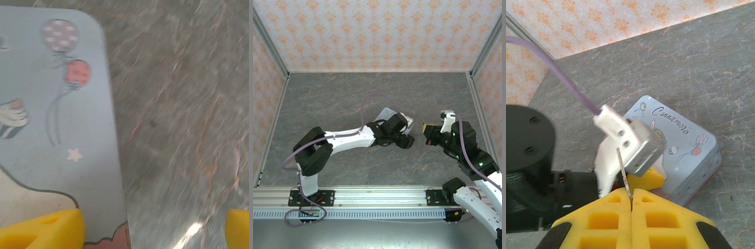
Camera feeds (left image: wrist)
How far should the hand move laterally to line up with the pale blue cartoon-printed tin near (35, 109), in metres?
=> left by 0.050 metres
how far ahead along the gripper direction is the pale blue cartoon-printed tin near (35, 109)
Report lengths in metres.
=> 0.022 metres
